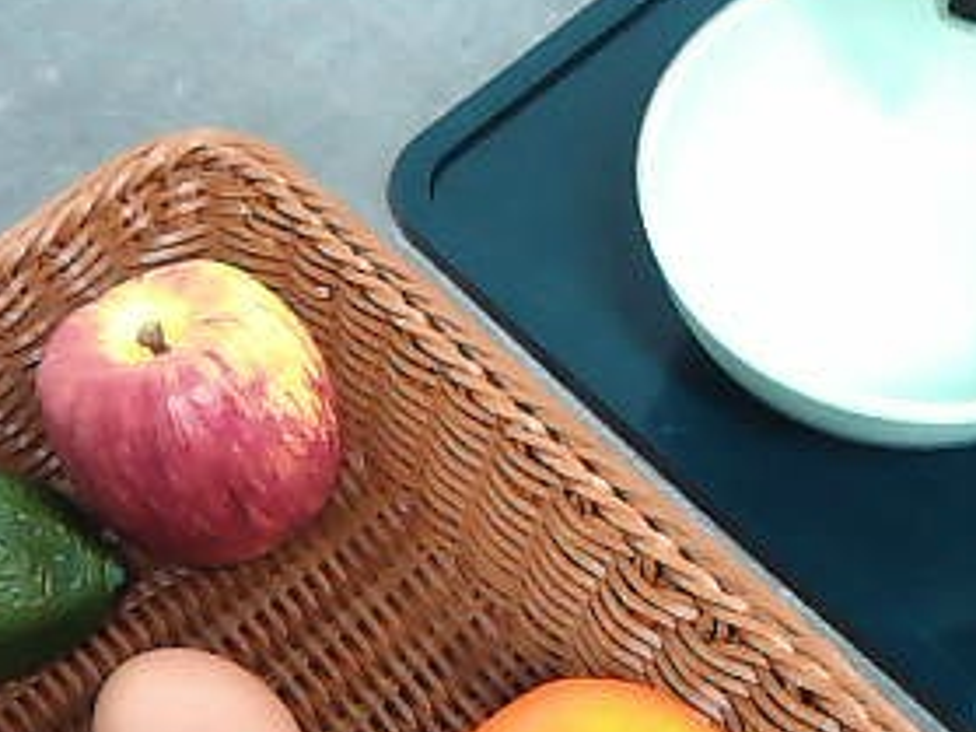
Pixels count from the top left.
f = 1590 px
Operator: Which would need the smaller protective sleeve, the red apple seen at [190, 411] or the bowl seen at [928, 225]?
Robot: the red apple
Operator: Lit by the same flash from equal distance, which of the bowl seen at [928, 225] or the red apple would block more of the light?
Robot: the bowl
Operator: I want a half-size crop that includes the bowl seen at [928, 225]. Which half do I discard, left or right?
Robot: left
